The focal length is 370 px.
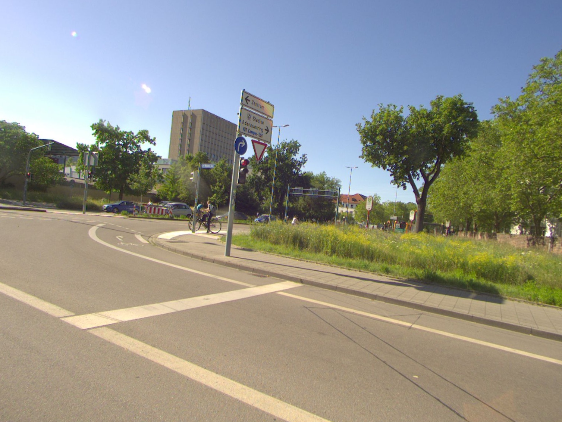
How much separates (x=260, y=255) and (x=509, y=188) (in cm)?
3307

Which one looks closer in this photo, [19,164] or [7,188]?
[19,164]

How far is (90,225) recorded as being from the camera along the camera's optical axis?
17.0m

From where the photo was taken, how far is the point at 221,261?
1109 centimetres

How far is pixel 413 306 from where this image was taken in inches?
325

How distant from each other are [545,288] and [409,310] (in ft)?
15.9

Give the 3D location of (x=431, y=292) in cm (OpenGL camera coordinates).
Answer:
(392, -206, -969)

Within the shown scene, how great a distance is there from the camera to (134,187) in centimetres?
4523

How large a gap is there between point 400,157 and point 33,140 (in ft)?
123

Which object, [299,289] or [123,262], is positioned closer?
[299,289]

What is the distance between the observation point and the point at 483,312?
8.18 meters

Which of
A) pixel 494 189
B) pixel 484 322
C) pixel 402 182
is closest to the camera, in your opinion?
pixel 484 322

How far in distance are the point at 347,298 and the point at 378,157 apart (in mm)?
19454

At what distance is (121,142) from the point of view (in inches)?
2216

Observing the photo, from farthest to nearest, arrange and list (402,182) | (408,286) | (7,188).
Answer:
1. (7,188)
2. (402,182)
3. (408,286)

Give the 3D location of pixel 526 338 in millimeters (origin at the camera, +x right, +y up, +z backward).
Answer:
(4527, -2264, -6897)

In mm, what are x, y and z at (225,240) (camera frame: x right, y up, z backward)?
(-2476, -1273, -16347)

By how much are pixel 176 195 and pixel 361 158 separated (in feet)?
143

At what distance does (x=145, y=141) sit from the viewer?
55.7 meters

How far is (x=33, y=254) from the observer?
28.0 feet

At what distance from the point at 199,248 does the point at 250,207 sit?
6594cm

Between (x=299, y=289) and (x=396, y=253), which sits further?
(x=396, y=253)

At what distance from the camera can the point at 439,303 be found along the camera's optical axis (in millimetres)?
8494
